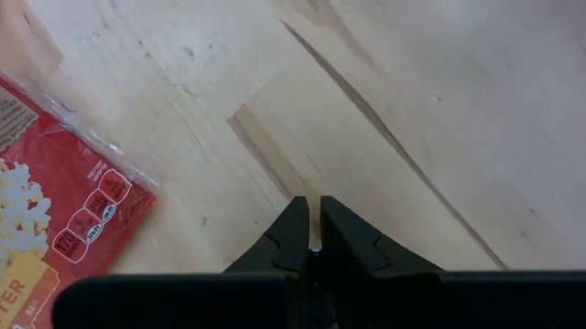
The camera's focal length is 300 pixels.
**Need to know how much deeper the surface at (37, 16) is than the surface at (200, 165).**
0.9 inches

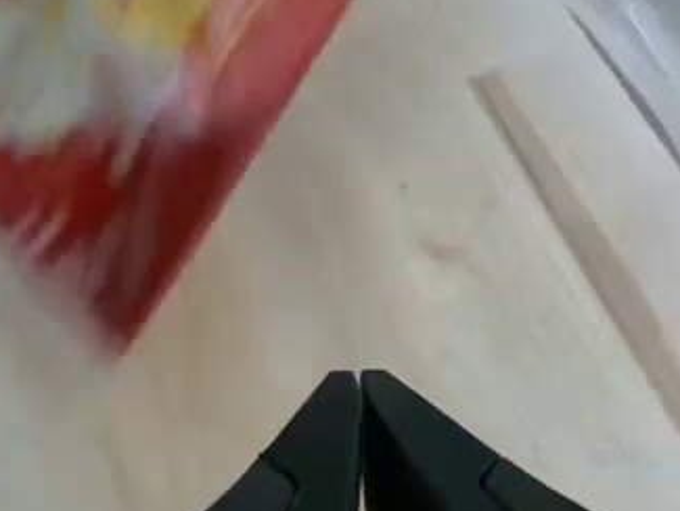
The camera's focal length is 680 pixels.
**Need to know how much deeper the surface at (668, 392) is than the surface at (74, 189).**
1.7 inches

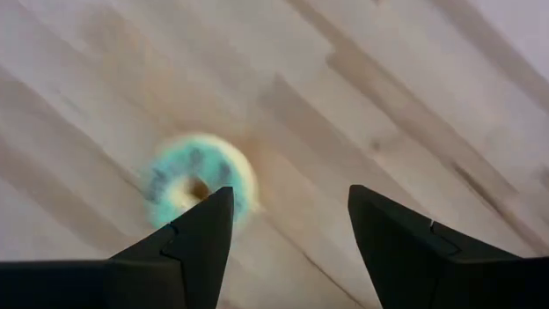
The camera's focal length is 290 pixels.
**Need to know how much deeper the surface at (530, 209) is than the surface at (203, 264).**
6.2 inches

